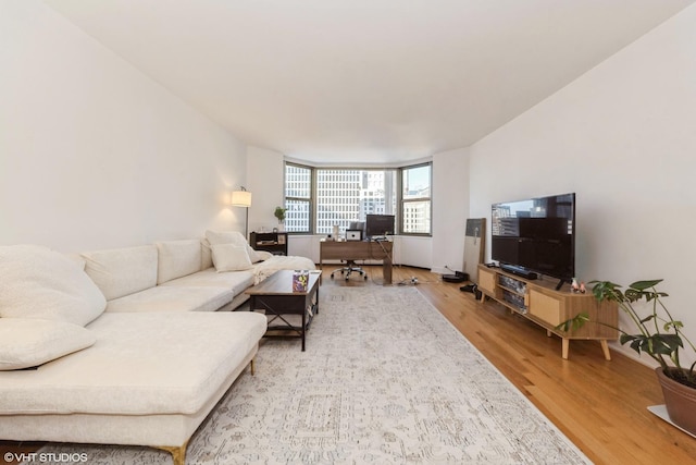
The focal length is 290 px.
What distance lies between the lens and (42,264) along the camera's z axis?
166 cm

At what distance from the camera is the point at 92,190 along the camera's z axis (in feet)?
8.18

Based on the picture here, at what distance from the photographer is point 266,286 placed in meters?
2.67

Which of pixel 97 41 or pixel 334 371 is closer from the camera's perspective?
pixel 334 371

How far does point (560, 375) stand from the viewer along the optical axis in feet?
6.82

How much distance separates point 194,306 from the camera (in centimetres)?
224

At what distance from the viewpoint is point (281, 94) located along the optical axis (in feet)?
10.9

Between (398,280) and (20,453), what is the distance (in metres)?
4.86

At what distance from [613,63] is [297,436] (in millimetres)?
3672

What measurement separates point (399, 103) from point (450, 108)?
0.68 meters

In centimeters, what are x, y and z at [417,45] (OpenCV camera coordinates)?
(56, -152, 238)

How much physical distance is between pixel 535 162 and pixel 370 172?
161 inches

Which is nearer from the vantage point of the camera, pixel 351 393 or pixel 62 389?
pixel 62 389

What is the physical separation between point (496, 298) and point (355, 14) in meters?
3.17

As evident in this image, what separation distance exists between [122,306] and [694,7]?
4478 millimetres

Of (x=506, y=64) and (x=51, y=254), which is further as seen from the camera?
(x=506, y=64)

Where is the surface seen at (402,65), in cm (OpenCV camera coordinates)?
(51, -153, 269)

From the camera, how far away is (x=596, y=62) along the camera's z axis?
261 cm

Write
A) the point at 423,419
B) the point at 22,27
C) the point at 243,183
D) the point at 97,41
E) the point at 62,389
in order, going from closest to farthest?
the point at 62,389
the point at 423,419
the point at 22,27
the point at 97,41
the point at 243,183

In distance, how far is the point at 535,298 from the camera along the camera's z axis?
2.68 metres

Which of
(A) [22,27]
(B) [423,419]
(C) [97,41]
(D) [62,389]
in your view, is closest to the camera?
(D) [62,389]

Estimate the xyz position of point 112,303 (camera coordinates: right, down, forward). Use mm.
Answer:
(-1780, 535, 2213)

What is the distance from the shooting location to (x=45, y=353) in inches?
47.1
